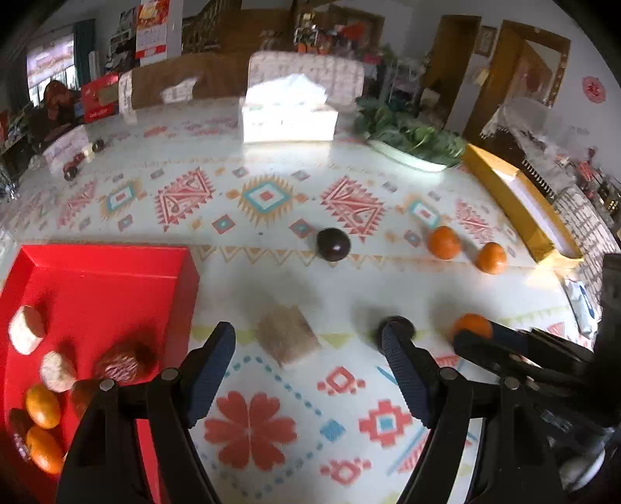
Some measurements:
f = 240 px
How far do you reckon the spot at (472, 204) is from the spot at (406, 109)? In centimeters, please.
about 364.6 cm

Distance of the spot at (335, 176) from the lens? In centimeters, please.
about 27.5 cm

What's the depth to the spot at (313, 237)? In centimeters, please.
about 20.7 cm

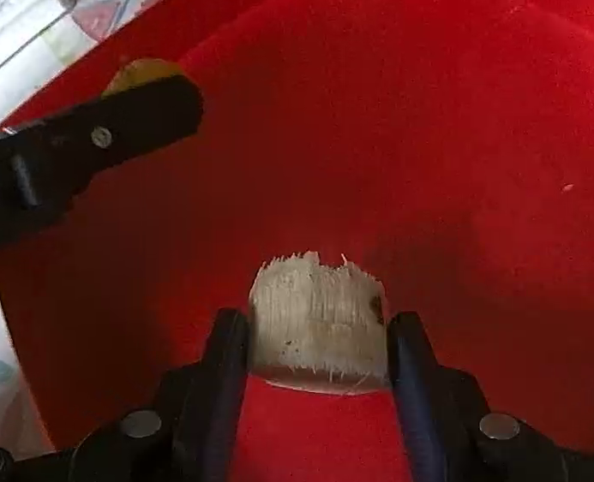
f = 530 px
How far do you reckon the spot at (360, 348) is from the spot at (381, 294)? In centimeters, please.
about 1.7 cm

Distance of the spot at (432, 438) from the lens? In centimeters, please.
about 7.7 cm

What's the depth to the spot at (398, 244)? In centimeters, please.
about 15.6 cm

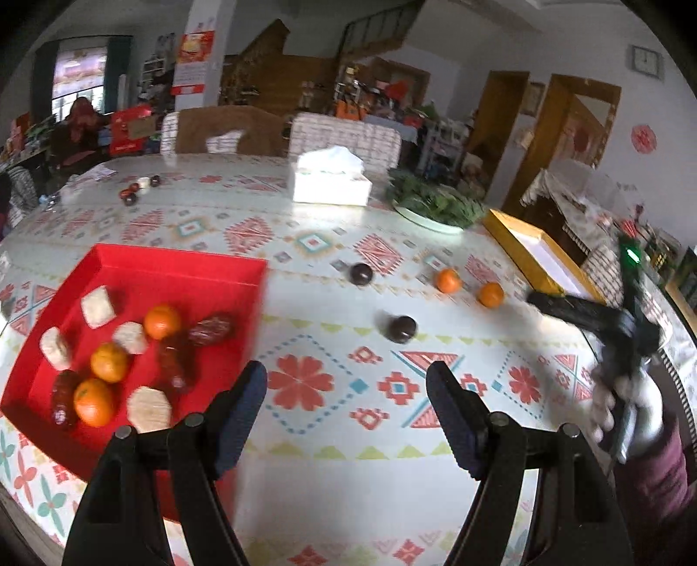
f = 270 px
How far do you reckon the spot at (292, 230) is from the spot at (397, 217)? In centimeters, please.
about 21.2 cm

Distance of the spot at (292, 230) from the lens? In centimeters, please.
about 37.2 cm

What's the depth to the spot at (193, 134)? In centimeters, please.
about 71.3 cm

